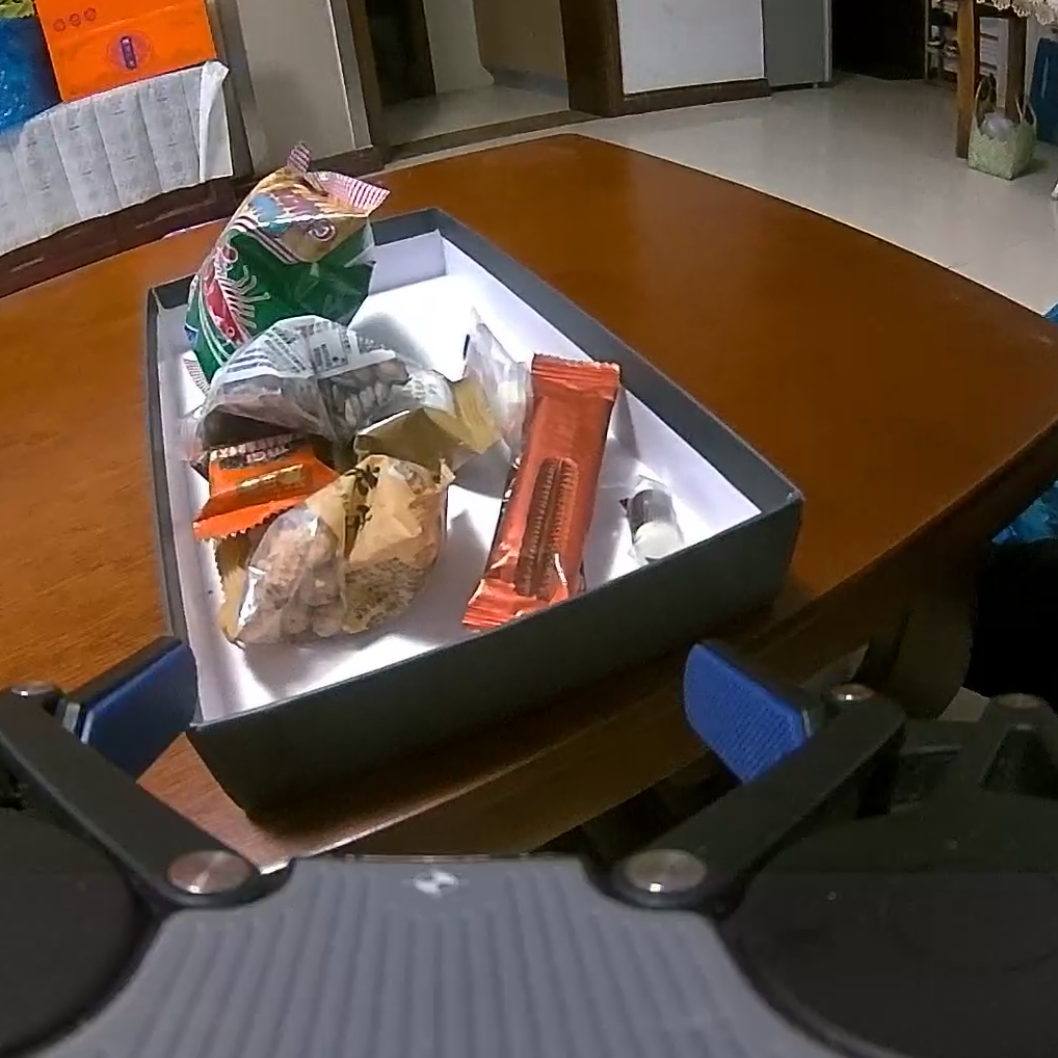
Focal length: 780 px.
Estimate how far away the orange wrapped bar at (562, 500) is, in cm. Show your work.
Actual span ~ 2.8 cm
Edge pixels: (510, 487), (594, 509)
Apparent span = sqrt((594 - 510)**2 + (509 - 487)**2) = 87 px
Distance = focal length * actual span / apparent span = 780 * 2.8 / 87 = 25.1 cm
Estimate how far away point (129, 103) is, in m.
1.66
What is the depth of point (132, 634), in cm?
25.2
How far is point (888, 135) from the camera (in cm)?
235.8
